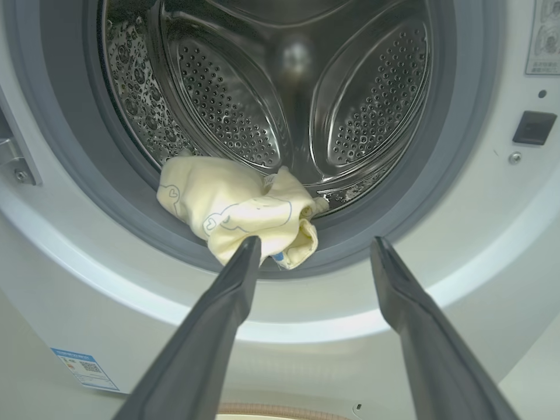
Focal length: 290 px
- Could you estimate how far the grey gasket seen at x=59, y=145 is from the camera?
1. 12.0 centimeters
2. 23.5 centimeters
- 2
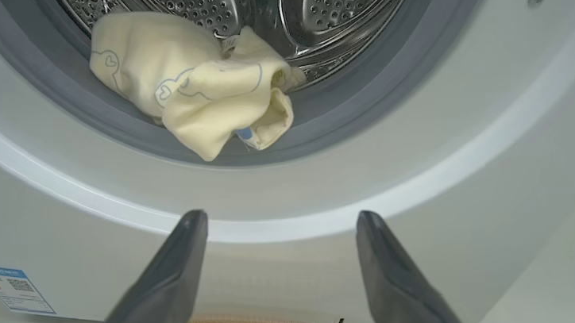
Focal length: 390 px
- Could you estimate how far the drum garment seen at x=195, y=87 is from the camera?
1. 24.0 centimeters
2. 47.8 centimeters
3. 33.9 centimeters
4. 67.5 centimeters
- 1
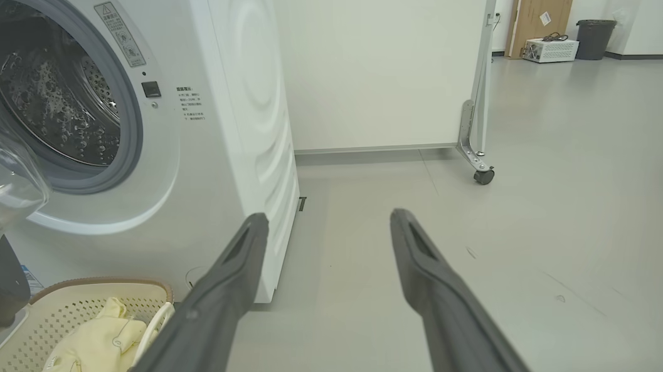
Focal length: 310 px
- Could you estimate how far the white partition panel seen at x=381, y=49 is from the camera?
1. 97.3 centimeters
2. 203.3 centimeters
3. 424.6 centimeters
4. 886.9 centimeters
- 1
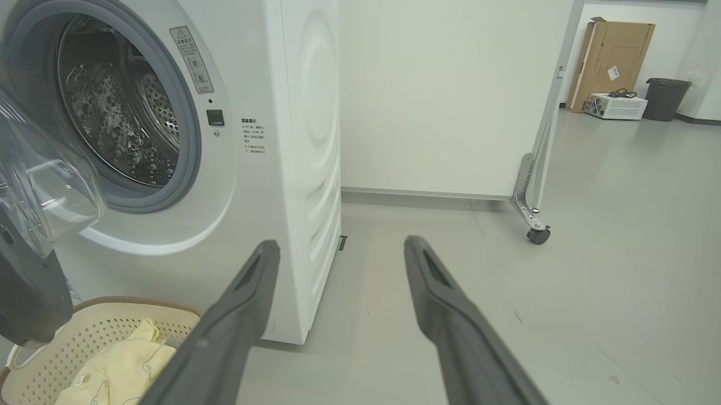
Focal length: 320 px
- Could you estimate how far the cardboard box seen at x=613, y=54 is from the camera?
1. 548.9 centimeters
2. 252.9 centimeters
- 2
